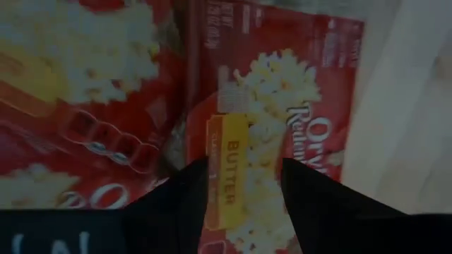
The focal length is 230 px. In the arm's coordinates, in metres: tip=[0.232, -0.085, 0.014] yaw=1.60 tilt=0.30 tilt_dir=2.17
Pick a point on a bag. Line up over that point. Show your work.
Bag: at (282, 92)
Going straight down, the gripper lands at: (239, 159)
Offset right in the image ≈ 0.026 m
Offset up in the image ≈ 0.036 m
Image right, in the arm's axes = (cos(yaw), sin(yaw)) = (cos(1.60), sin(1.60)) = (-0.029, 1.000)
Image up, in the arm's axes = (-sin(yaw), cos(yaw)) = (-1.000, -0.029)
Move = offset right × image right + offset up × image up = 0.026 × (-0.029, 1.000) + 0.036 × (-1.000, -0.029) = (-0.037, 0.025) m
New position = tip + move = (0.232, -0.085) + (-0.037, 0.025) = (0.195, -0.060) m
Length of the move = √((-0.037)² + 0.025²) = 0.045 m
Already lined up (within 0.02 m)? 0.045 ≥ 0.02, so no
